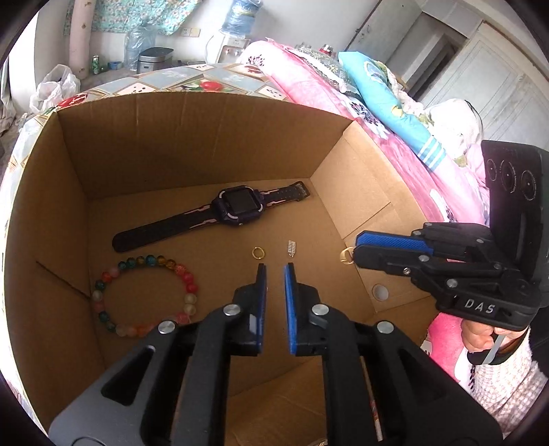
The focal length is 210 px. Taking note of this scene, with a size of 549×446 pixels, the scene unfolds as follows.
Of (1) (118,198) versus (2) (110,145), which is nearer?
(2) (110,145)

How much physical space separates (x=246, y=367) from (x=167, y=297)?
3.44 inches

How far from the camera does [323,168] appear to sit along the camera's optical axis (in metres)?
0.273

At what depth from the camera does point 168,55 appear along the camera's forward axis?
40.30 inches

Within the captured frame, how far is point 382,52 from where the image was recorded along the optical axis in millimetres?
1906

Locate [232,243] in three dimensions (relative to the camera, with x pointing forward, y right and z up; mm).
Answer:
(201, -42, -23)

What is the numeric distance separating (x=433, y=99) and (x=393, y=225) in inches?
112.67

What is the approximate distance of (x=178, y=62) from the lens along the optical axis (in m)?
1.340

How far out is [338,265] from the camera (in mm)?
238

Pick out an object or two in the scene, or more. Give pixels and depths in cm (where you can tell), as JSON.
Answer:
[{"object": "small gold ring", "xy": [257, 253]}, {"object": "water dispenser", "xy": [237, 20]}, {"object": "black watch", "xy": [237, 205], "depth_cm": 20.8}, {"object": "coloured bead bracelet", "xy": [144, 294]}, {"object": "small silver earring", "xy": [291, 247], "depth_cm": 22.5}, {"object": "open cardboard box", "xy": [205, 137], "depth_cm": 16.7}]

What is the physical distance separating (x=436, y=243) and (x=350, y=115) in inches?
16.11

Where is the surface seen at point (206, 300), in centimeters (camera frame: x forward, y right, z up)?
(16.2, -5.9, -6.9)

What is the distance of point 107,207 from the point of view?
15.9 cm

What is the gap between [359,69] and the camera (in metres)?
0.562

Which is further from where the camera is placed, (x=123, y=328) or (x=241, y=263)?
(x=241, y=263)

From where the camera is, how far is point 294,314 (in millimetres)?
79

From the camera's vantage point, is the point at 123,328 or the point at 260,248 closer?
the point at 123,328

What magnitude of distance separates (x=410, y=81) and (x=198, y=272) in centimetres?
395.8
